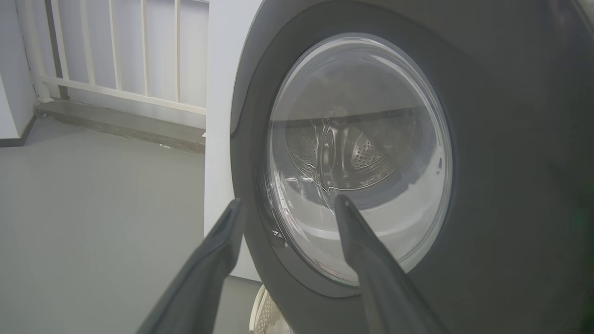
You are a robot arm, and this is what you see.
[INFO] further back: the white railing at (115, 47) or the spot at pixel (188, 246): white railing at (115, 47)
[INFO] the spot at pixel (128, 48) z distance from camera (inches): 43.5
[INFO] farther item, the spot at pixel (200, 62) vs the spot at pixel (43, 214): spot at pixel (200, 62)
